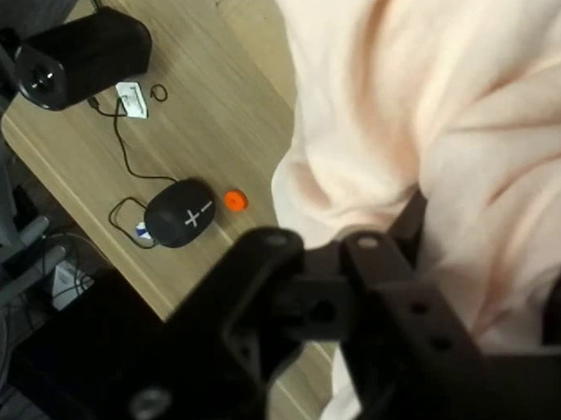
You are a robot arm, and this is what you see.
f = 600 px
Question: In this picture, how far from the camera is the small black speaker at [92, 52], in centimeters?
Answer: ~87.4 cm

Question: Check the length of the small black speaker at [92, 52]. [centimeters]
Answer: ~20.4 cm

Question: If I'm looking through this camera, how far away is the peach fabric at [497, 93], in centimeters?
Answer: ~14.3 cm

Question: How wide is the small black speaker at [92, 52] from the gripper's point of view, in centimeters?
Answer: ~11.2 cm

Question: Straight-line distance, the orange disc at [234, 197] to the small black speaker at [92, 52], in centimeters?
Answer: ~32.2 cm

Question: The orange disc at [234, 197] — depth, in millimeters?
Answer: ~1016 mm

